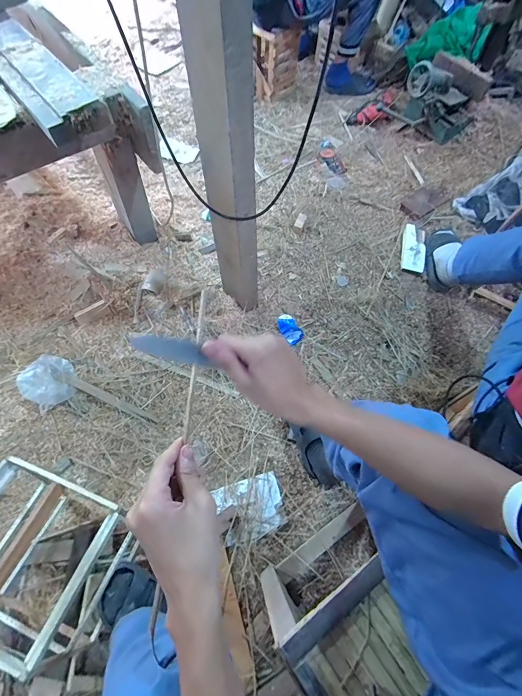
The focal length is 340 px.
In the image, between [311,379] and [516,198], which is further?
[516,198]

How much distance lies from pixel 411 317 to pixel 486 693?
0.937 meters

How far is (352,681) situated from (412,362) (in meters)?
0.809

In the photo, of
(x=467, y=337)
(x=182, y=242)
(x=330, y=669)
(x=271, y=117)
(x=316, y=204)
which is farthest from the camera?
(x=271, y=117)

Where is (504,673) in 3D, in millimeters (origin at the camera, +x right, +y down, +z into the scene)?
(261, 350, 369)

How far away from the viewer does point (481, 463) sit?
1.207ft

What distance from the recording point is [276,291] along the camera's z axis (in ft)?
3.851

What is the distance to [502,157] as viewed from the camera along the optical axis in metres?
1.383

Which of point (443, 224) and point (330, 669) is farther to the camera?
point (443, 224)

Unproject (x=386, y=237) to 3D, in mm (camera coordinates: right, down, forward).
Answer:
(483, -425, 1319)

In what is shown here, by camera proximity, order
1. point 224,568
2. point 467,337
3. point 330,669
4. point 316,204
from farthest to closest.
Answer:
point 316,204, point 467,337, point 224,568, point 330,669

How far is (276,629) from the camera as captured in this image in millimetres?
524

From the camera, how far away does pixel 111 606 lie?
2.162ft

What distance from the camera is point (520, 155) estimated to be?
53.15 inches

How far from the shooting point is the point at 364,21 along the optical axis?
1525 millimetres

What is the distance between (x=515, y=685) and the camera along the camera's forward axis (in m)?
0.362

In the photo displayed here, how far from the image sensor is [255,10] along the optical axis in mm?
1504

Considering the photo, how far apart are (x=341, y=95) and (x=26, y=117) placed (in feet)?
5.080

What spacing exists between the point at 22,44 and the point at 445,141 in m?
1.509

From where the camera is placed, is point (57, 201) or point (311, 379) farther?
point (57, 201)

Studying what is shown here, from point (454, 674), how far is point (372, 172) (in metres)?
1.626

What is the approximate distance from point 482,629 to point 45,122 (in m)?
1.034

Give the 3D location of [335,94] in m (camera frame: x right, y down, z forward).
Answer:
(0.374, -1.273, 1.723)
